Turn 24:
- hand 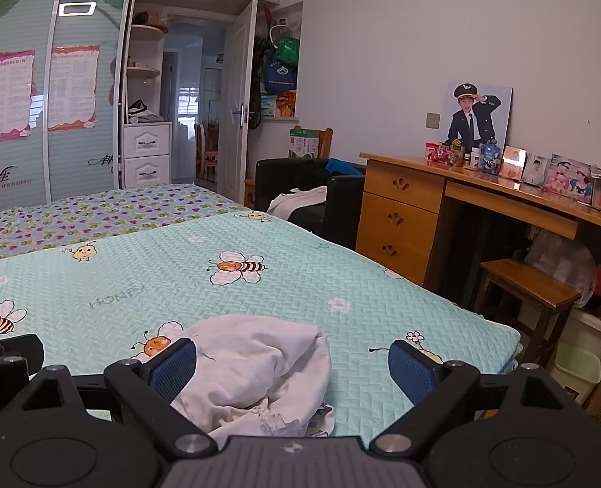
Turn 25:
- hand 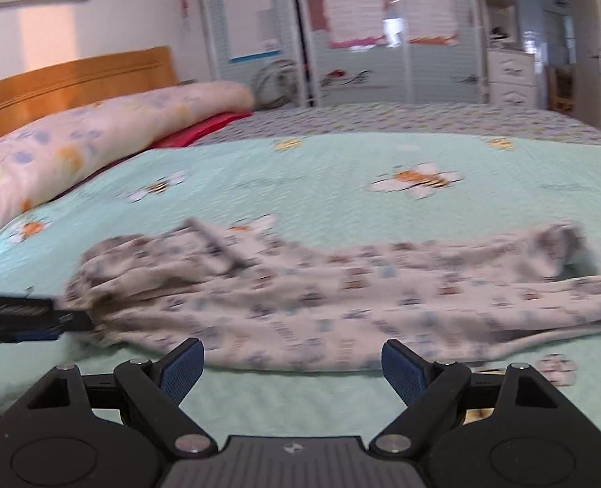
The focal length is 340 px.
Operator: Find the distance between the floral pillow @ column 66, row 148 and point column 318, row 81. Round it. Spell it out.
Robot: Two hundred one centimetres.
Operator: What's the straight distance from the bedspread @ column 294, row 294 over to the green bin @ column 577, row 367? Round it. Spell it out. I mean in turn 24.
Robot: One hundred eight centimetres.
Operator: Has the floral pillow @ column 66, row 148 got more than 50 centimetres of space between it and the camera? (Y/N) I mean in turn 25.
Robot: Y.
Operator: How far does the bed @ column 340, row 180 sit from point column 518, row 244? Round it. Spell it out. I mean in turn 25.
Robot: Thirty-four centimetres.
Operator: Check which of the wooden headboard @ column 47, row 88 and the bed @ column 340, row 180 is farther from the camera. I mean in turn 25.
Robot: The wooden headboard.
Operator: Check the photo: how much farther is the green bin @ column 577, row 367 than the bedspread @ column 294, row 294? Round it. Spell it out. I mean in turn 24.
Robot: Twenty-one centimetres.
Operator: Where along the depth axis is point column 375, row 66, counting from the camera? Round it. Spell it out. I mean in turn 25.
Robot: Two hundred seventeen centimetres.
